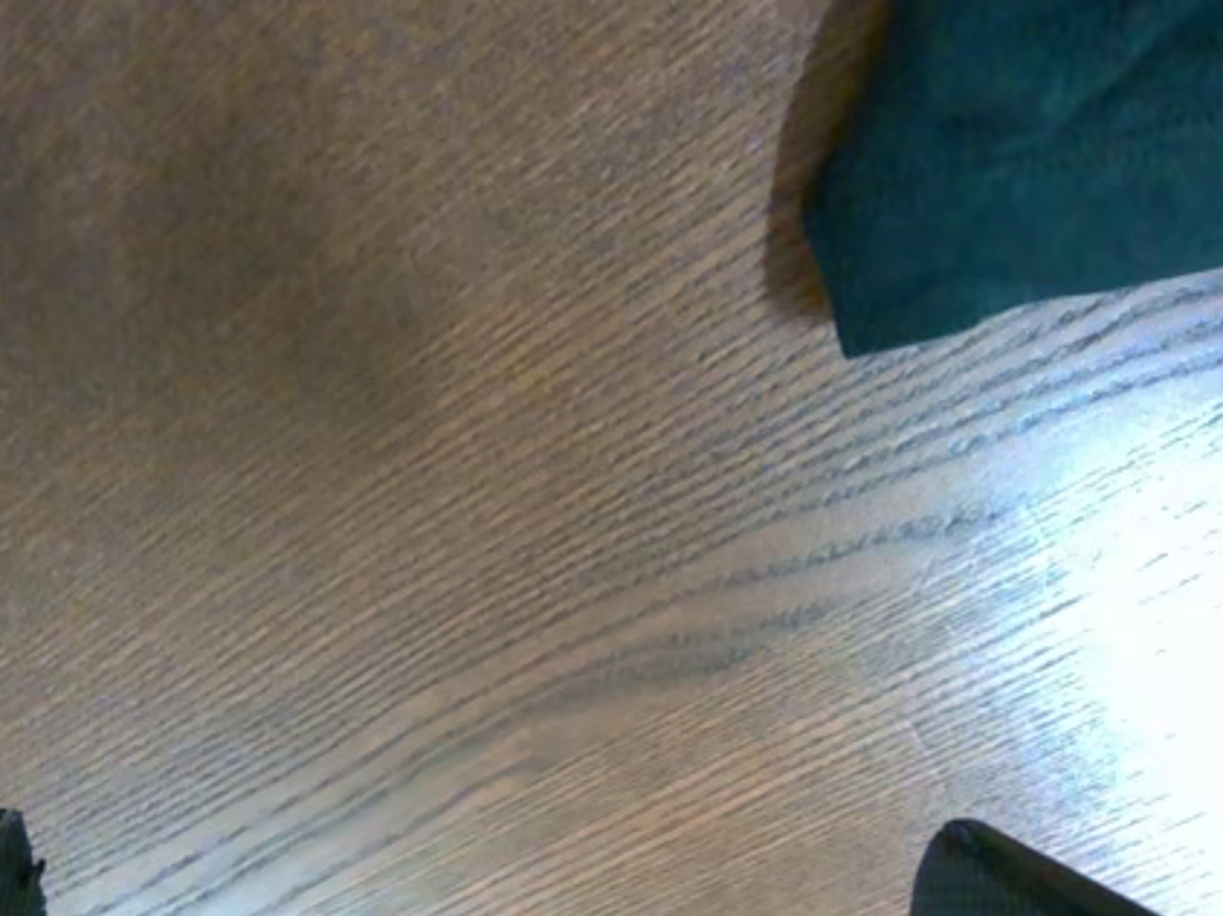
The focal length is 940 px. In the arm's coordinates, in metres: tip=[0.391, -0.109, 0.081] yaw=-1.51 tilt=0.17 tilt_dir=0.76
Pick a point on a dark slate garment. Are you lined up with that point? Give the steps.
Dark slate garment: at (1105, 143)
Spot straight below the gripper: (529, 565)
Gap right in the picture ~ 0.087 m
Gap up in the picture ~ 0.075 m
Picture right, in the arm's axes = (cos(yaw), sin(yaw)) = (cos(-1.51), sin(-1.51)) = (0.061, -0.998)
Picture up, in the arm's axes = (-sin(yaw), cos(yaw)) = (0.998, 0.061)
Move = gap right * picture right + gap up * picture up = 0.087 * (0.061, -0.998) + 0.075 * (0.998, 0.061) = (0.080, -0.082) m
New position = tip + move = (0.391, -0.109) + (0.080, -0.082) = (0.471, -0.191) m
Distance to move = sqrt(0.080**2 + (-0.082)**2) = 0.115 m
Lined up (within 0.02 m)? 0.115 >= 0.02, so no
